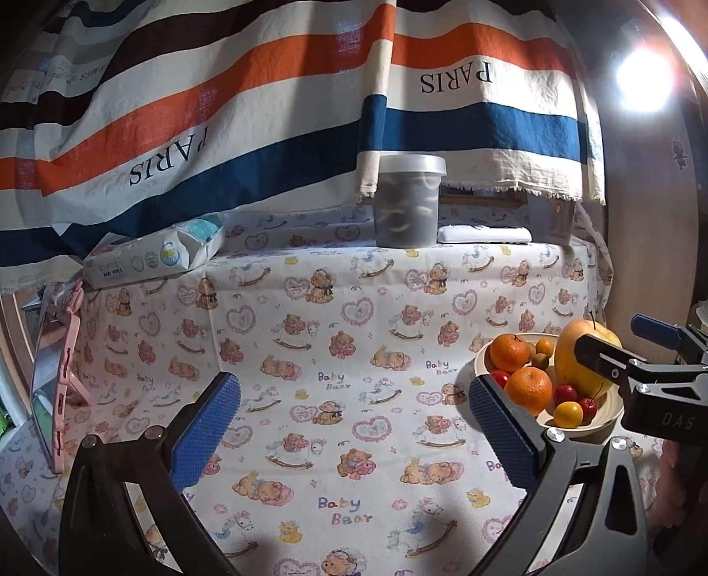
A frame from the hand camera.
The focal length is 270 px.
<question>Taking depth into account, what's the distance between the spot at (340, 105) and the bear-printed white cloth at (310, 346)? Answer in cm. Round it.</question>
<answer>30 centimeters</answer>
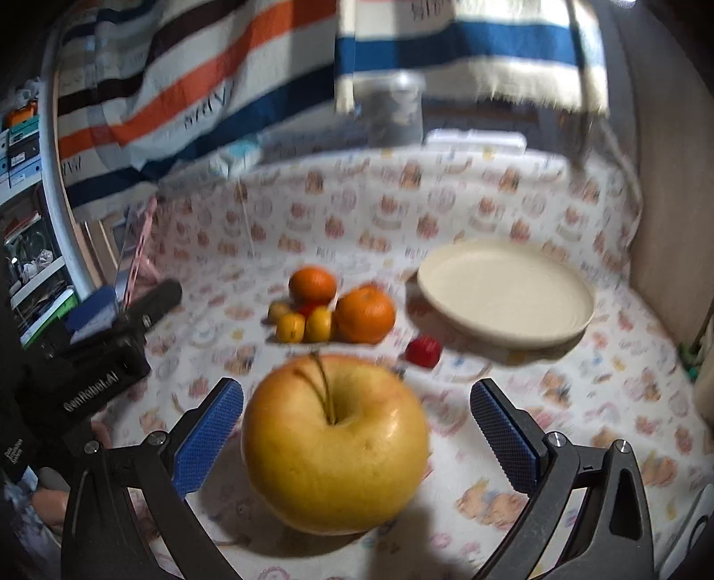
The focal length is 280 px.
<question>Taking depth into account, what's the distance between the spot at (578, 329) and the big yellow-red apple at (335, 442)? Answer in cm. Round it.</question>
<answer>20 centimeters</answer>
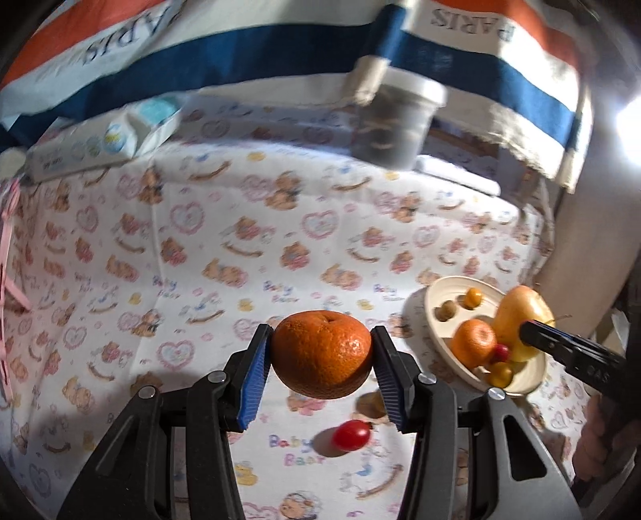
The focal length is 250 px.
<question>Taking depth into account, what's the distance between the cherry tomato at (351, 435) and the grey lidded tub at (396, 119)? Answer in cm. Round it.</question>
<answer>27 centimeters</answer>
